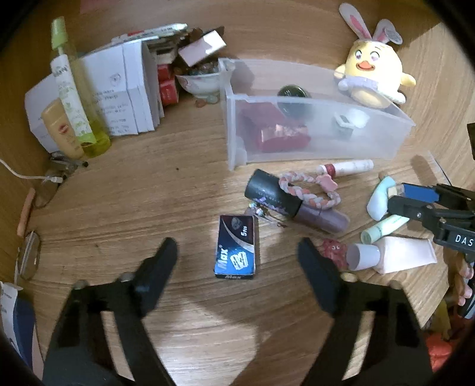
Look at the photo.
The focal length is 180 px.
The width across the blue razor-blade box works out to 2.6 cm.
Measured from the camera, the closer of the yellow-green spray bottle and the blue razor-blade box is the blue razor-blade box.
